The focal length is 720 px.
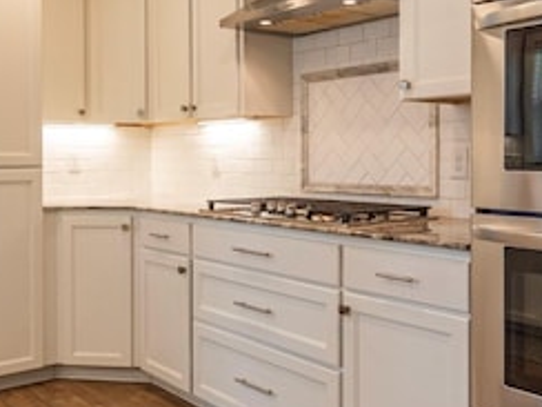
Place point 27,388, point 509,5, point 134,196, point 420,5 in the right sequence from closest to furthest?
point 509,5 → point 420,5 → point 27,388 → point 134,196

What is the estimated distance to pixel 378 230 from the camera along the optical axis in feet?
8.04

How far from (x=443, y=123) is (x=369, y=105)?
1.35 feet

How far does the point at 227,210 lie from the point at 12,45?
142 centimetres

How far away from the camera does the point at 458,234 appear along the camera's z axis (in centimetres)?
237

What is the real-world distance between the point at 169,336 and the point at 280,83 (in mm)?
1371

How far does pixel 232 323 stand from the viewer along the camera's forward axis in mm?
3067

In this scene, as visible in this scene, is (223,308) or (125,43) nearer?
(223,308)

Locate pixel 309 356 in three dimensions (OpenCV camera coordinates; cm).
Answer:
(13, 55, 267)

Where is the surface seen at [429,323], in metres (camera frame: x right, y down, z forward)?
(0.47, 0.36, 2.25)

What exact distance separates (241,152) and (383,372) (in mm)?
1843

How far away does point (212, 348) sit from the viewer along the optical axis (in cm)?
320

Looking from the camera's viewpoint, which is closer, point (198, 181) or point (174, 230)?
point (174, 230)

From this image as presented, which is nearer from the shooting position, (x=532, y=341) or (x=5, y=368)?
(x=532, y=341)

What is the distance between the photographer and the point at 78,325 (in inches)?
149

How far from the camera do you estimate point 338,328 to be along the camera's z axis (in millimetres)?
2548

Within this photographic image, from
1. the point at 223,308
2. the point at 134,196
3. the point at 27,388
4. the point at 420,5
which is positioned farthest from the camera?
the point at 134,196

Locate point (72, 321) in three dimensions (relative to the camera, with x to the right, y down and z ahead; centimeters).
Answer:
(-106, 62, 379)

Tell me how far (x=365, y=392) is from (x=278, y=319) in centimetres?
48

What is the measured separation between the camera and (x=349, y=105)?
3370mm

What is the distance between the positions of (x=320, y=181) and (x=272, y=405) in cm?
114

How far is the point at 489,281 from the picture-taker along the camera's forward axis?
2058 millimetres

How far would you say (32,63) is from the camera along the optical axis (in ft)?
11.9
